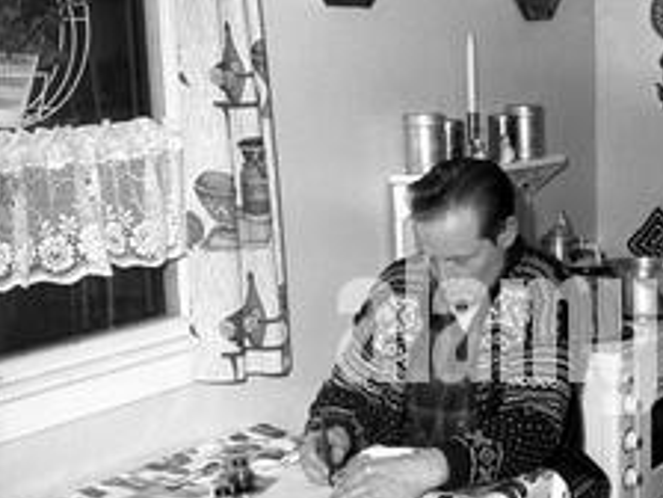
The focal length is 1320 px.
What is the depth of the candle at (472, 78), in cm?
329.4
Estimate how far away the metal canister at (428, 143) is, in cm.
303.9
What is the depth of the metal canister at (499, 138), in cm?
340.4
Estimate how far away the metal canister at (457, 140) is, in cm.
312.7
